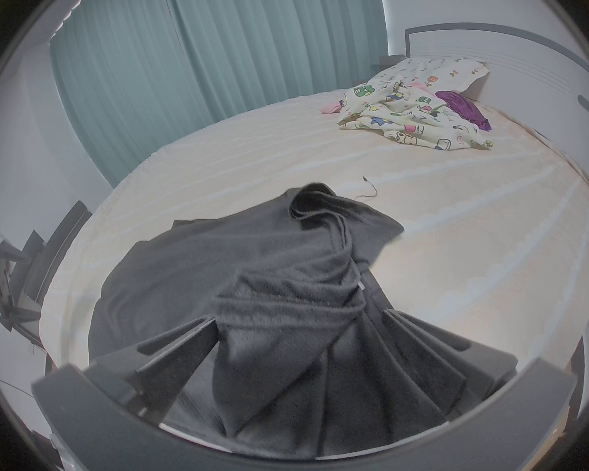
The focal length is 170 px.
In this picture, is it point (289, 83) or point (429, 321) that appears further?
point (289, 83)

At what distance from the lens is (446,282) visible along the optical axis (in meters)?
0.099

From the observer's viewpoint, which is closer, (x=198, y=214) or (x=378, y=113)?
(x=198, y=214)

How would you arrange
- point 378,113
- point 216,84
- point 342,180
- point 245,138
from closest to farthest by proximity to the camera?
point 342,180
point 378,113
point 245,138
point 216,84

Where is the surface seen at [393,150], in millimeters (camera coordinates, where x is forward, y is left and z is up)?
(227, -158, 135)

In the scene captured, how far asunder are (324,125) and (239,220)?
35.2cm

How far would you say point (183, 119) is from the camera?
1.184 meters

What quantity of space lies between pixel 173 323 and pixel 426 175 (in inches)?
12.01

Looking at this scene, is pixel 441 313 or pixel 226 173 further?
pixel 226 173

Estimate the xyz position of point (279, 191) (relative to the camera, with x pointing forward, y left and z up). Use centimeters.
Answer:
(21.7, 2.0, 5.8)

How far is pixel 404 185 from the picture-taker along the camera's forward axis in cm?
17.4

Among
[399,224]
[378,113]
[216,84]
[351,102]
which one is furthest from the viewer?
[216,84]

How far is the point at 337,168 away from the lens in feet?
0.731

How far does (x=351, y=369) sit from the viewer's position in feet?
0.264

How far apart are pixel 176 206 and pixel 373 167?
0.330 metres

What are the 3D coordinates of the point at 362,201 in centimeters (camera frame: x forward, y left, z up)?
(17.2, -7.4, 3.6)

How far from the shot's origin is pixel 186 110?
1127mm

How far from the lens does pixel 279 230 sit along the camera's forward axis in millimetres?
146

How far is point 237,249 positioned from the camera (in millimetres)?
131

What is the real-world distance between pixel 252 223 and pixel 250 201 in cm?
7.0

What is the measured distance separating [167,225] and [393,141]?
16.05 inches

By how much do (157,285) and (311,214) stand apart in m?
0.148

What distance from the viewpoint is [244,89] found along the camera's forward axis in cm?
109.1
